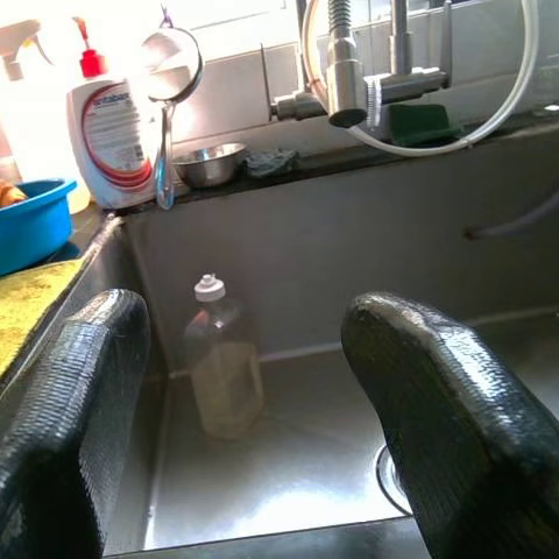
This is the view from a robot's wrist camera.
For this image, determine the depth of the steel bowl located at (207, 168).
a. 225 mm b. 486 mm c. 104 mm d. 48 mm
b.
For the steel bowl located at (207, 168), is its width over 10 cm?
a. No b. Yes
a.
